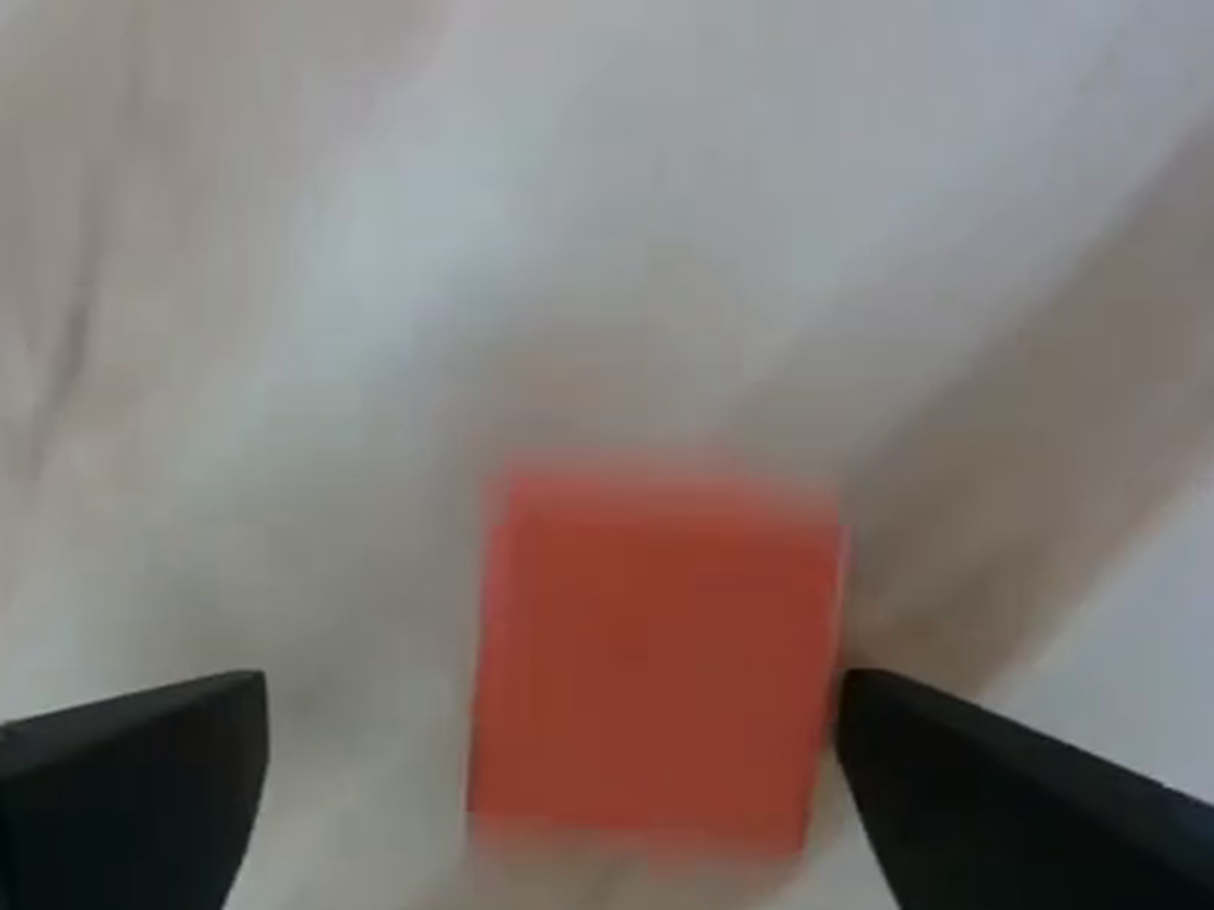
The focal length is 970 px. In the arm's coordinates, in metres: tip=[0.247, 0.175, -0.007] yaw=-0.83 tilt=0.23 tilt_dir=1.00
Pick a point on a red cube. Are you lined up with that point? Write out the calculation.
Red cube: at (654, 693)
Where the gripper would land: (555, 714)
Error right in the picture ≈ 0.009 m
Error up in the picture ≈ 0.005 m
Picture right, in the arm's axes = (cos(yaw), sin(yaw)) = (cos(-0.83), sin(-0.83)) = (0.675, -0.738)
Picture up, in the arm's axes = (-sin(yaw), cos(yaw)) = (0.738, 0.675)
Move = error right · picture right + error up · picture up = 0.009 · (0.675, -0.738) + 0.005 · (0.738, 0.675) = (0.010, -0.003) m
Target = tip + move = (0.247, 0.175) + (0.010, -0.003) = (0.257, 0.172) m
Length of the move = √(0.010² + (-0.003)²) = 0.010 m
Lined up (within 0.02 m)? 0.010 < 0.02, so yes
